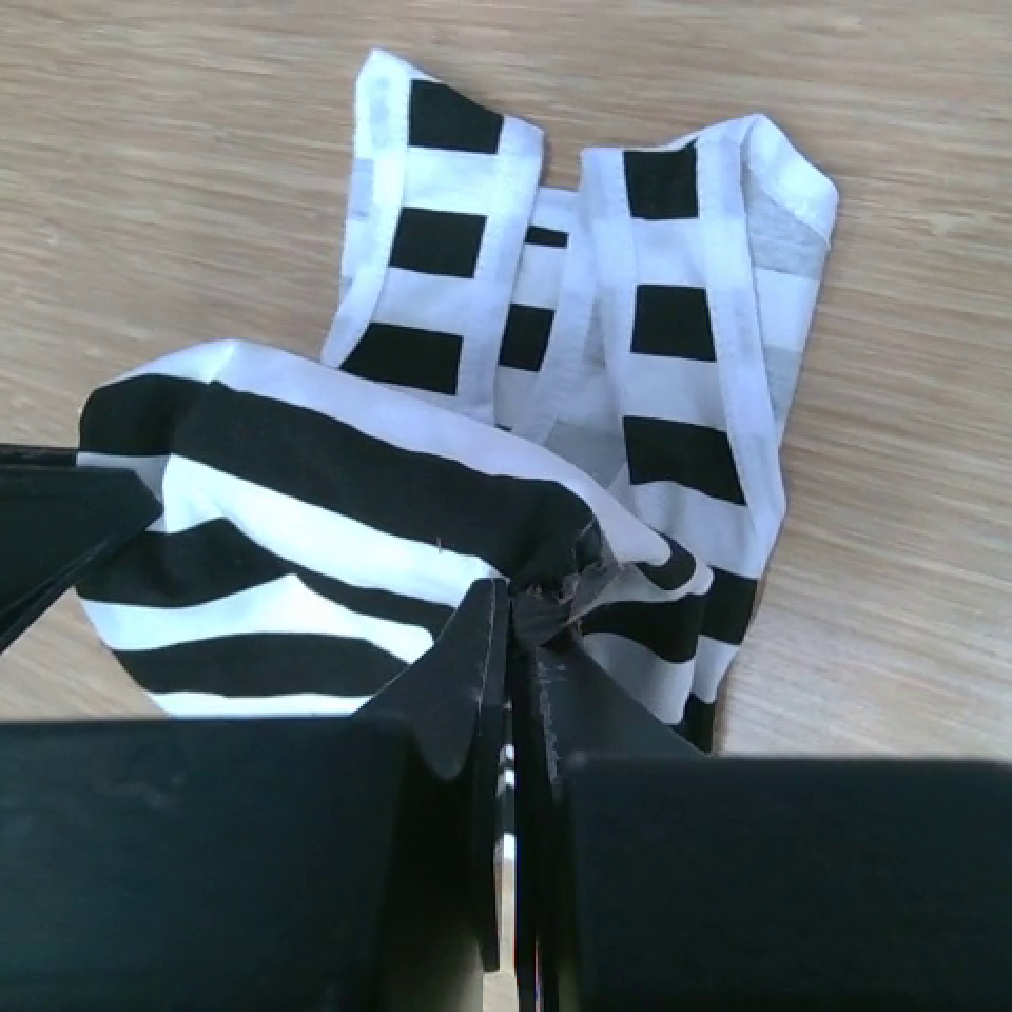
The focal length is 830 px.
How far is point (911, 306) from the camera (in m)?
0.218
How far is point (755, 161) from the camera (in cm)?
21.5
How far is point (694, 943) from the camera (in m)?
0.029
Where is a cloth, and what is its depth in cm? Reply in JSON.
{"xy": [547, 401], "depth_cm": 26.2}
